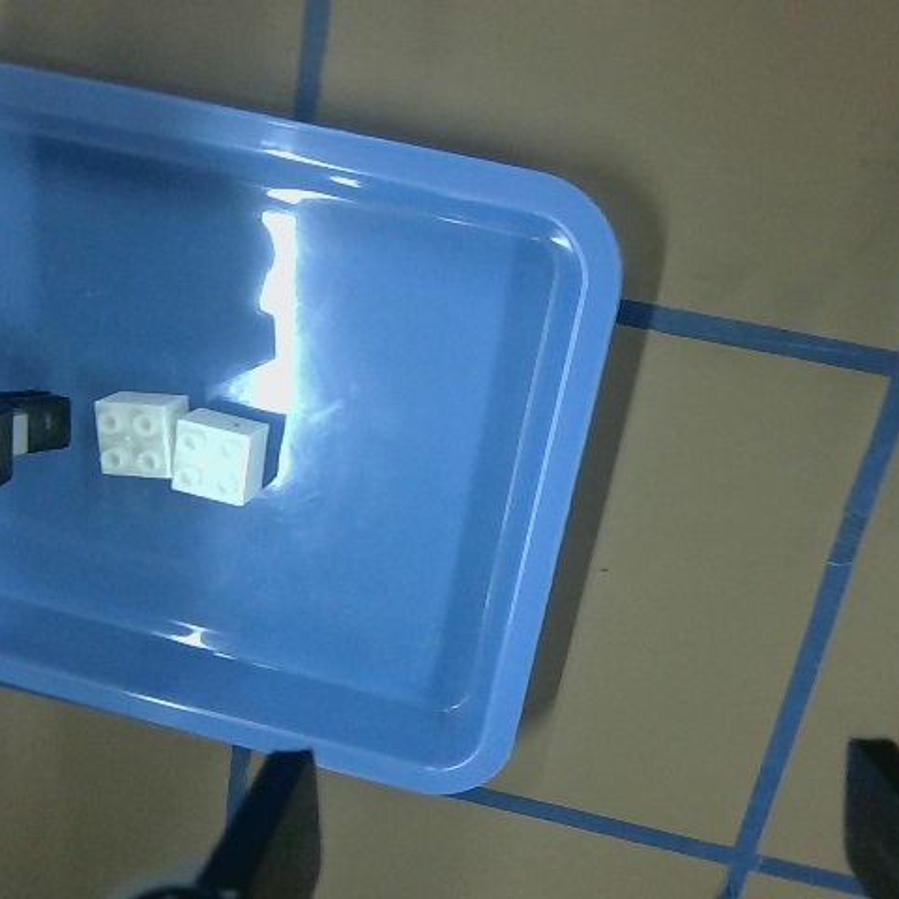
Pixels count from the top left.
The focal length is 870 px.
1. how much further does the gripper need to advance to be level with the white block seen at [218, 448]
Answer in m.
0.202
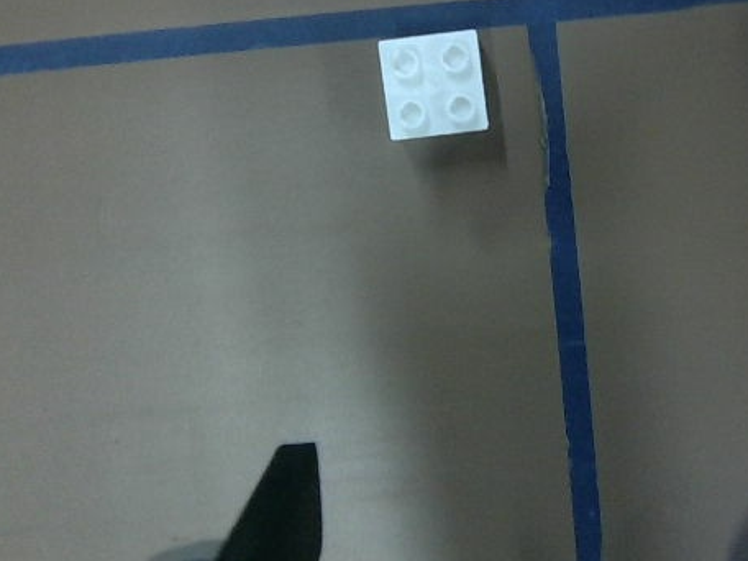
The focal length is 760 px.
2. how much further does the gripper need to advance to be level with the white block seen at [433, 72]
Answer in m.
0.094
